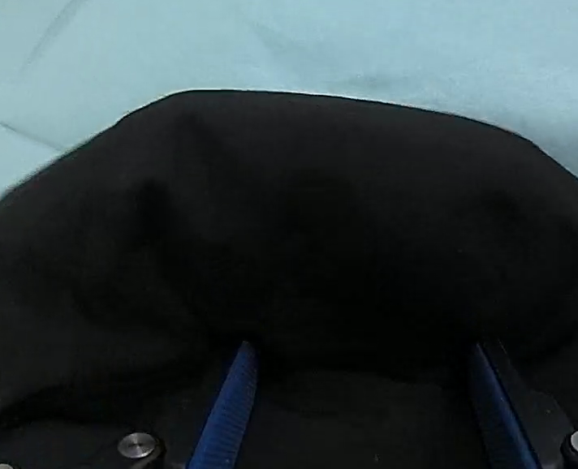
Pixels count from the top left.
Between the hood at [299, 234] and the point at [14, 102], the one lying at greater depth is the point at [14, 102].
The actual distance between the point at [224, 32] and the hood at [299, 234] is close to twelve centimetres.
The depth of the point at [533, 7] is sixteen centimetres.
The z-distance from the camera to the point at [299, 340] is eleven centimetres.
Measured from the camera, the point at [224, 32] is nineteen centimetres away.
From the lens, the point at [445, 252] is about ten centimetres away.
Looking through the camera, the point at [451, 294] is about ten centimetres away.
